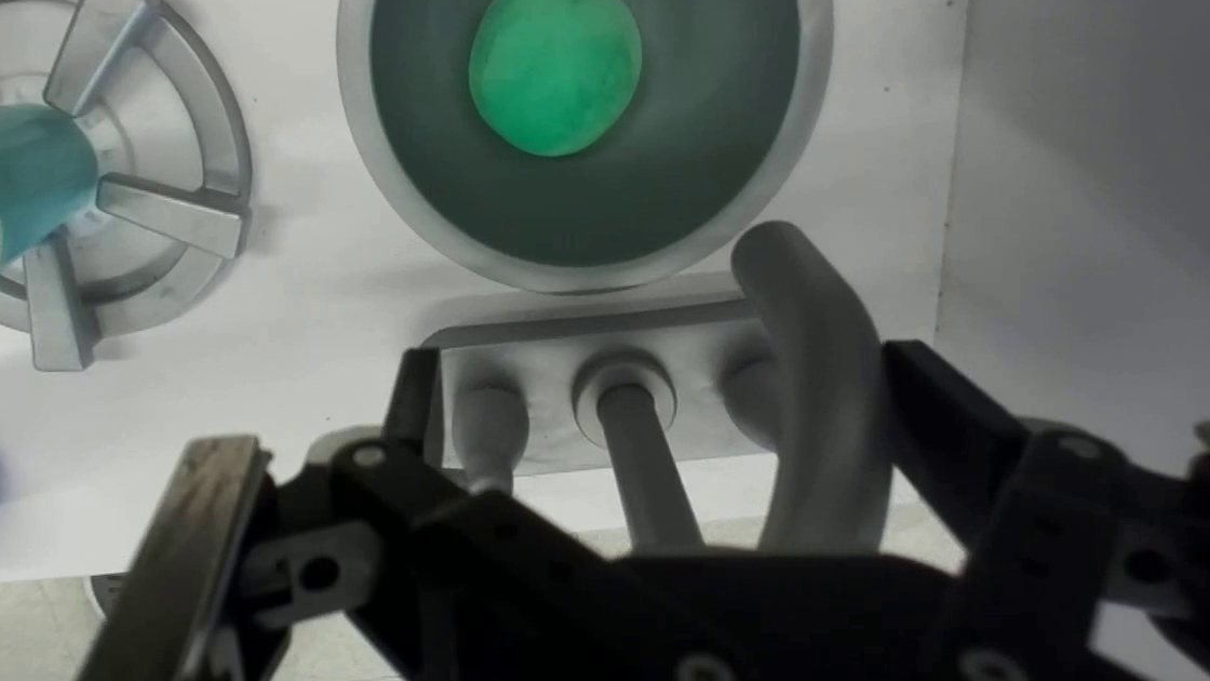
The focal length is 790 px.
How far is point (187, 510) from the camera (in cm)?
10.1
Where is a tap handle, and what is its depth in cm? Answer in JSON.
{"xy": [488, 427], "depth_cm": 29.3}
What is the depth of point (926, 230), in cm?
30.0
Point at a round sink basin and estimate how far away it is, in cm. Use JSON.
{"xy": [805, 118], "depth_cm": 27.5}
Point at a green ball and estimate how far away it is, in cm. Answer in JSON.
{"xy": [556, 58], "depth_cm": 29.0}
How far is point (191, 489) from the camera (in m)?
0.105
